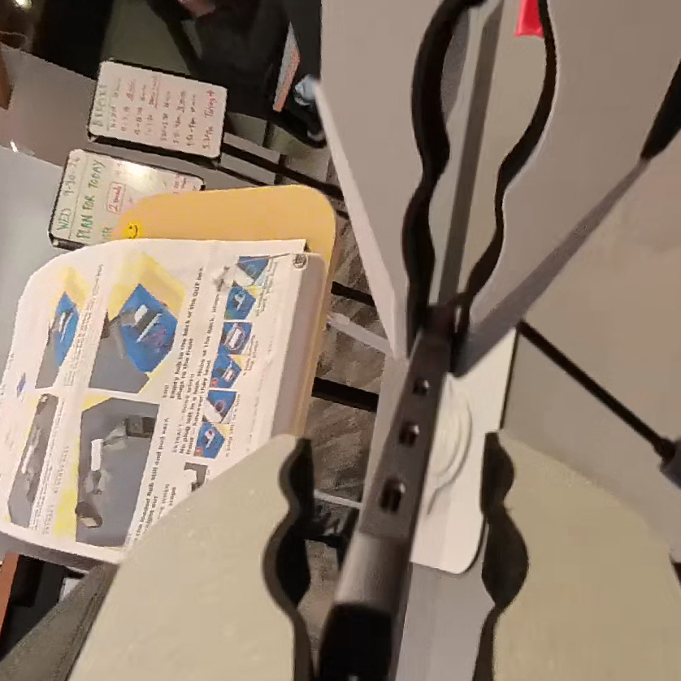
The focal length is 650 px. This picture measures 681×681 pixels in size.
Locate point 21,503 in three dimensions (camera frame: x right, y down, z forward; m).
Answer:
(-0.295, 0.159, 0.616)

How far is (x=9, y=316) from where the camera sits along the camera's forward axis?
15.260 feet

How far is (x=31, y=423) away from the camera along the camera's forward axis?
0.658 m

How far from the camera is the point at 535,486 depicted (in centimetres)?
10.3

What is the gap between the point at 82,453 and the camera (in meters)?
0.577

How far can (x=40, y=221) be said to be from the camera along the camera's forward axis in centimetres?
489.2

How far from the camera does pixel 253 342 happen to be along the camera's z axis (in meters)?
0.539

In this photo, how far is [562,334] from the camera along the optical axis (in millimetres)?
473

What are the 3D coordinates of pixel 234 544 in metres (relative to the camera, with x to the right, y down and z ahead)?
(-0.015, 0.030, 0.093)

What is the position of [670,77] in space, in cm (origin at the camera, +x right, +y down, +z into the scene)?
(5.5, -4.1, 11.8)

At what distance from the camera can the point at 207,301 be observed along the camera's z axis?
1.895 feet

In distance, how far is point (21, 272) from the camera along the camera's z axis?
4.751 meters
